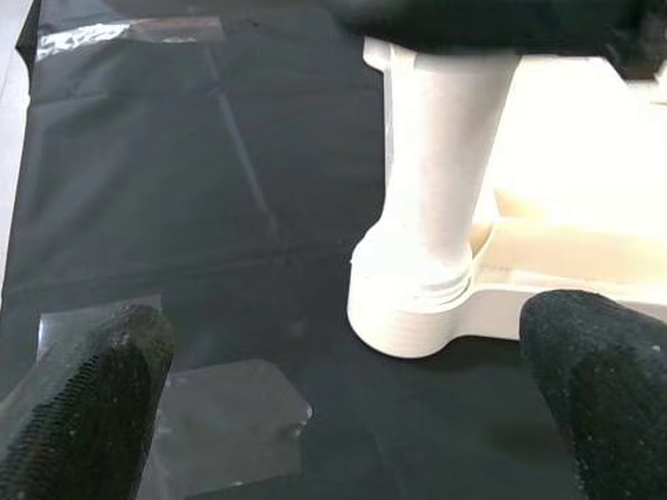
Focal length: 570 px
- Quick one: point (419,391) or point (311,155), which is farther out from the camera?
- point (311,155)
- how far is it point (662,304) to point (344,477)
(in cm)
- 17.0 cm
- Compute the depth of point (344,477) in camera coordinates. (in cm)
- 22.9 cm
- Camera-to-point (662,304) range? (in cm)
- 27.0 cm
